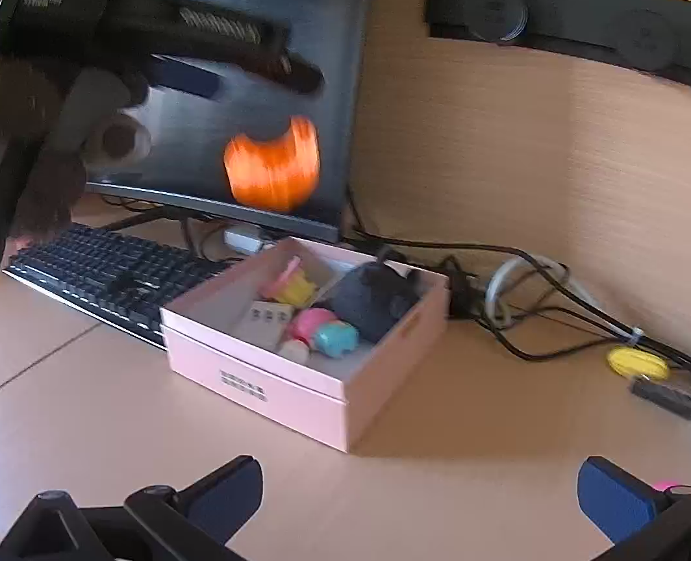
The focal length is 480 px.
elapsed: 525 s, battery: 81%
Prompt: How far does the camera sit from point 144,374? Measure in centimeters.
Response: 43.2 cm

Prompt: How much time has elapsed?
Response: 525 seconds have elapsed.

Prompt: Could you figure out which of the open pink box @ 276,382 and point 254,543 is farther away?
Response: The open pink box @ 276,382

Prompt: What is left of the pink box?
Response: A black keyboard

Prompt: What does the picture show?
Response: A desk with an open box of small items, a keyboard, a monitor and cables, with gripper jaws in the foreground and a blurry orange object above the desk.

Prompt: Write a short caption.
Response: A pink box of small colourful items sits on a desk near a monitor.

